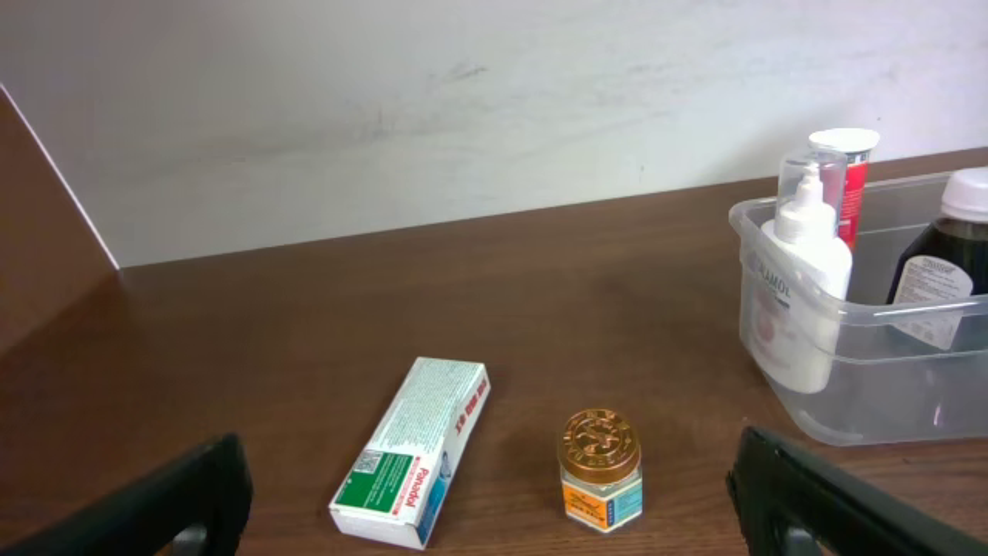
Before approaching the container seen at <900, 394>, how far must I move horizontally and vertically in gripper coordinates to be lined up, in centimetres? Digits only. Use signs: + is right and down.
(+20.5, +9.0)
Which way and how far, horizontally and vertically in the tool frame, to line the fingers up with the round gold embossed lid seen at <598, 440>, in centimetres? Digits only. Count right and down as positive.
(+5.0, +10.4)
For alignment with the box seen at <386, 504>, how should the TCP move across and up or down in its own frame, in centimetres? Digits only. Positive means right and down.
(-5.6, +14.5)
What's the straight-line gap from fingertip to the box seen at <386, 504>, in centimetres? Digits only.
19.0
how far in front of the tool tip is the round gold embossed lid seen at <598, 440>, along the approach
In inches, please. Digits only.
4.4
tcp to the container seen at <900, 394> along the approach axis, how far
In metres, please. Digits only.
0.129
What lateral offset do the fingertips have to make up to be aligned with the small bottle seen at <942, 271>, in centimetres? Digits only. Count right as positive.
+21.5
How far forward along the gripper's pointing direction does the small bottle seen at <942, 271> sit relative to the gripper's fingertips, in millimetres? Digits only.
146
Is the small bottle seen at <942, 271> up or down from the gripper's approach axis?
down
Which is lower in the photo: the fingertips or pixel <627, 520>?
pixel <627, 520>
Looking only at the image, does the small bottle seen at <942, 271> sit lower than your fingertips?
no
